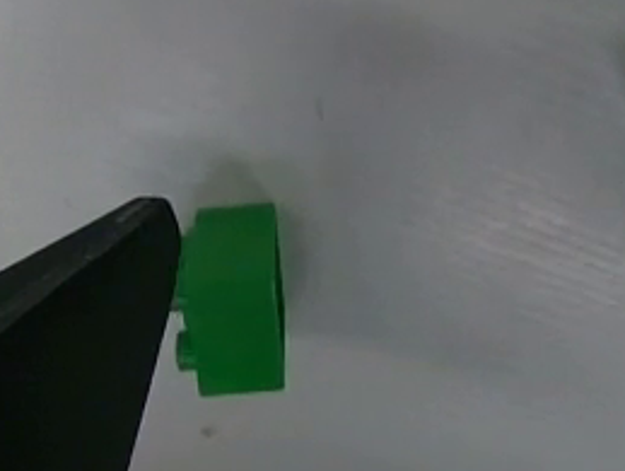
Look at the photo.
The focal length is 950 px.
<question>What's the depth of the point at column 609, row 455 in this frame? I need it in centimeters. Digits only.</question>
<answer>27.7</answer>
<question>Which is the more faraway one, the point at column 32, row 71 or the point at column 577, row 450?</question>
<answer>point at column 577, row 450</answer>
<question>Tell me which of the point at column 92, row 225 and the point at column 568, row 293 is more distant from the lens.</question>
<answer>point at column 568, row 293</answer>
